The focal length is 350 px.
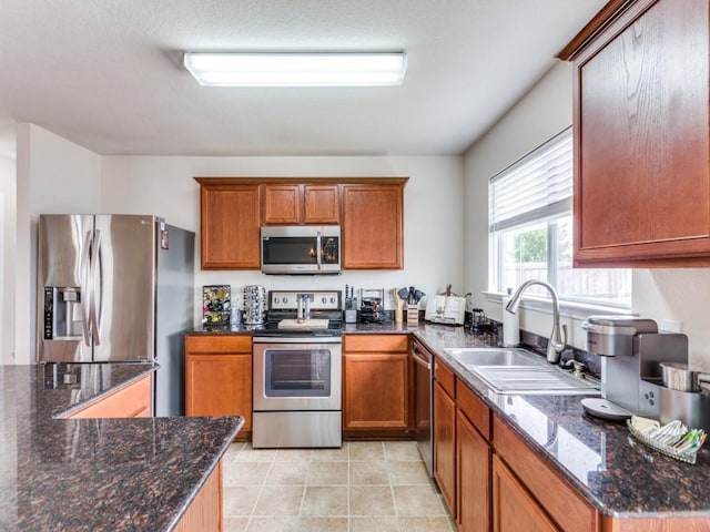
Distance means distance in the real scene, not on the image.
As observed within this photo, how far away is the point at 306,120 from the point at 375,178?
33.8 inches

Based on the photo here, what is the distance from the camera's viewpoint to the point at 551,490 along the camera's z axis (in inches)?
37.6

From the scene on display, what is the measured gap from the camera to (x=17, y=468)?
0.86 m

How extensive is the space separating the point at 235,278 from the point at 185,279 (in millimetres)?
448

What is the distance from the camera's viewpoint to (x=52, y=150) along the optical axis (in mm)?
2902

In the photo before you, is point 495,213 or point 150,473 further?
point 495,213

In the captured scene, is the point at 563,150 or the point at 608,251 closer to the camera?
the point at 608,251

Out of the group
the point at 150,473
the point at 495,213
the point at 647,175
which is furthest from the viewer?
the point at 495,213

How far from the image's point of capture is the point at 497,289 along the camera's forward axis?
9.30 ft

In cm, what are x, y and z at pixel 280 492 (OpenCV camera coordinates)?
(-47, 143, 223)

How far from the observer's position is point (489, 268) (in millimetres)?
2914

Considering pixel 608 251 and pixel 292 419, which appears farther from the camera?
pixel 292 419

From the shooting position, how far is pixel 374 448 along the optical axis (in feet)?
9.07

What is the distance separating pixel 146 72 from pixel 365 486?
2.81 m

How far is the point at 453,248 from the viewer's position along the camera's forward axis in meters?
3.51

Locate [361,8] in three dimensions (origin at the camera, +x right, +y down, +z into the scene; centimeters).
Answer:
(3, -108, 148)

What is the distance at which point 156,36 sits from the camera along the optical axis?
165cm

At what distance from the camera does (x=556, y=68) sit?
1872mm

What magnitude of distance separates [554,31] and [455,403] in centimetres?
183

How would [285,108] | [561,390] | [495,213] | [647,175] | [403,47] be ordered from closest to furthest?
[647,175] → [561,390] → [403,47] → [285,108] → [495,213]

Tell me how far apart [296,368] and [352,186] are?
1658mm

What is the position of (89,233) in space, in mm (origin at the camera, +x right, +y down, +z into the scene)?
(-1904, -235, 2529)

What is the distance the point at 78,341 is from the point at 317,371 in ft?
5.66
